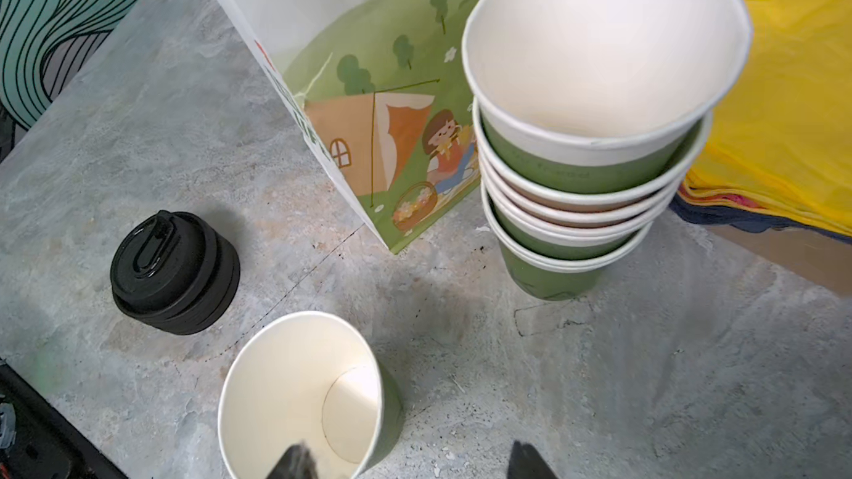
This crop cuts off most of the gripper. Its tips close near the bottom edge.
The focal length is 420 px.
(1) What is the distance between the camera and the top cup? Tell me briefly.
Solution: The camera is 17.1 centimetres from the top cup.
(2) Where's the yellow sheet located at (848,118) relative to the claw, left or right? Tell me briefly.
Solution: Right, that's it.
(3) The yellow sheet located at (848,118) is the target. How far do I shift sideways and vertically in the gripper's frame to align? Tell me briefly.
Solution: Shift 28.7 centimetres right and 2.9 centimetres up.
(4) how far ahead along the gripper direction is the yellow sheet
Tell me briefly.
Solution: Around 21.0 centimetres forward.
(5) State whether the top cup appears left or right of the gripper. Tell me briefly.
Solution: Going by the photo, right.
